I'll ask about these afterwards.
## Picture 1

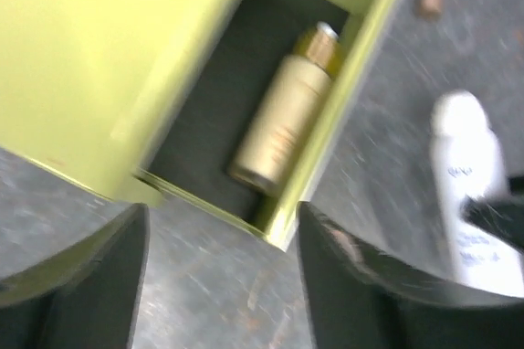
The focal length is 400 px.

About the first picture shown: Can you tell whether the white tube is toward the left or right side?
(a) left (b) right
(b)

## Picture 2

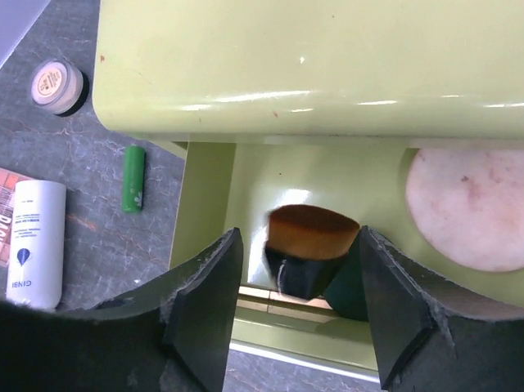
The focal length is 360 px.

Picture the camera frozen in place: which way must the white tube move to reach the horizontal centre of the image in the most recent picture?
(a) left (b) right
(b)

